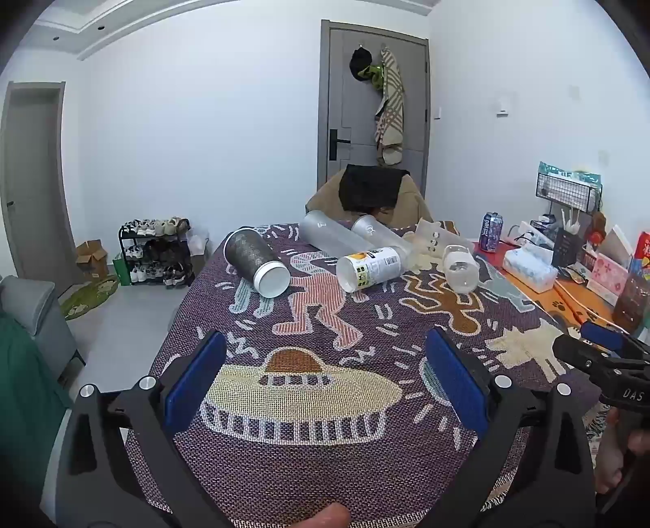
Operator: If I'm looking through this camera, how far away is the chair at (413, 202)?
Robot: about 100.3 centimeters
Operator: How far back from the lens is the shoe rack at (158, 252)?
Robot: about 164.2 centimeters
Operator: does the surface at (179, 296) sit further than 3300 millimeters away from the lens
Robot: no
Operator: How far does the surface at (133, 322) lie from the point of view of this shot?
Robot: about 131.1 centimeters
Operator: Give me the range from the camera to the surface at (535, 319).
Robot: about 33.0 centimeters
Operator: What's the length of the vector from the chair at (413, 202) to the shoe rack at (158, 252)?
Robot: about 180.8 centimeters
